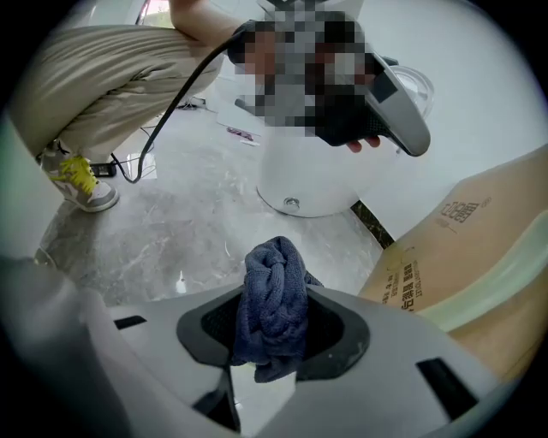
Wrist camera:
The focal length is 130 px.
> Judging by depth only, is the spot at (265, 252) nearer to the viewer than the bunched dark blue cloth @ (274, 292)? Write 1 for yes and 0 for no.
0
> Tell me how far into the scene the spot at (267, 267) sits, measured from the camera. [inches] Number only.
3.8
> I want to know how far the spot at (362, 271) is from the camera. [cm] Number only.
46.1
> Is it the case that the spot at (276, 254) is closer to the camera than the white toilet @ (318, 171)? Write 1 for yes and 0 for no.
1
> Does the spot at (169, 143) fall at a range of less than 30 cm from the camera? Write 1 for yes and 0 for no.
0
